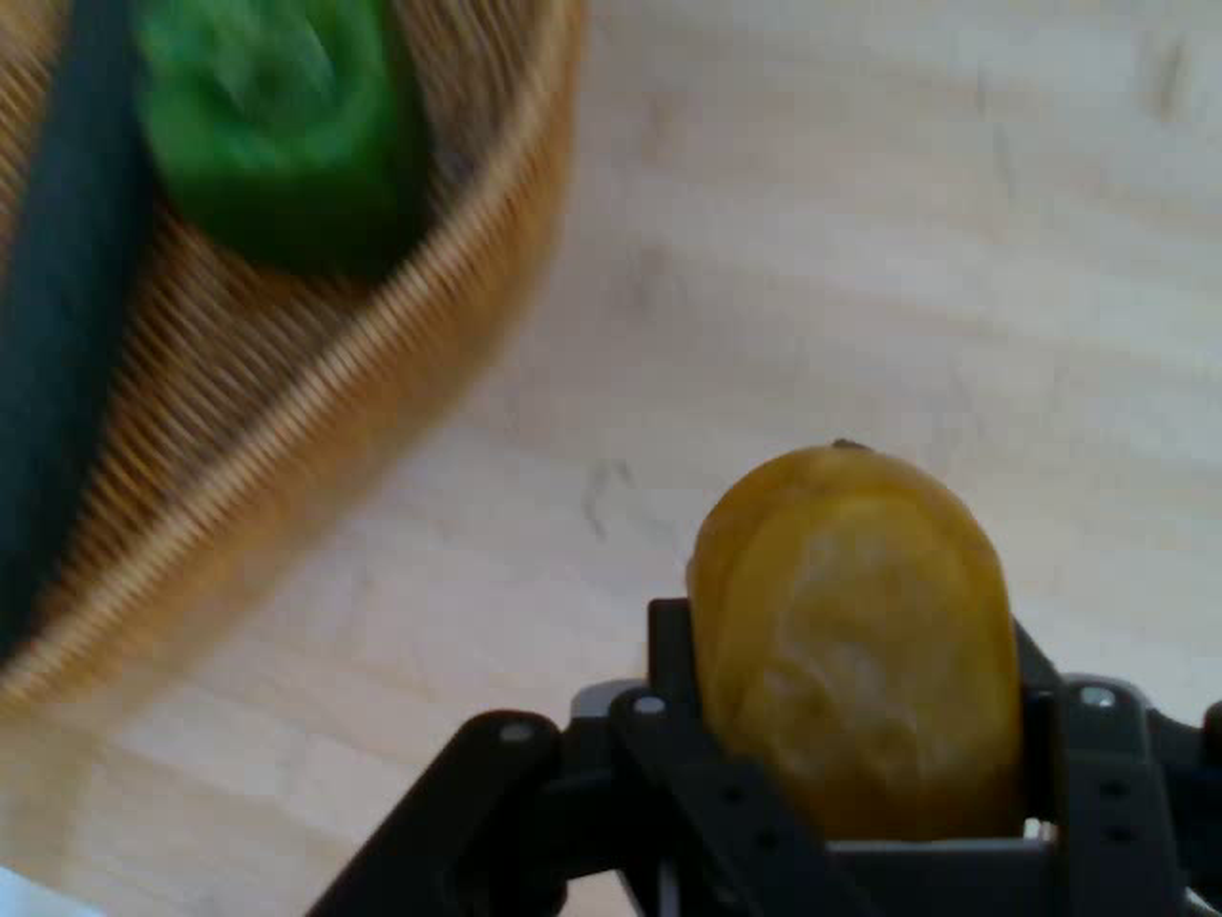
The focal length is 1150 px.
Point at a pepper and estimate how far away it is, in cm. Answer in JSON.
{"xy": [287, 125], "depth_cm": 29.4}
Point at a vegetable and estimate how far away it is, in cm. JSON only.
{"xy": [858, 640], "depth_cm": 13.9}
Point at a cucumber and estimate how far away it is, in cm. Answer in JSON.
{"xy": [67, 287], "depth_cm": 30.9}
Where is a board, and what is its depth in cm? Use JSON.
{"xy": [919, 251], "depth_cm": 33.6}
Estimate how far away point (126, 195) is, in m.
0.329
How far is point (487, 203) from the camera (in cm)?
28.2
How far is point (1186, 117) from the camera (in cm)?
32.9
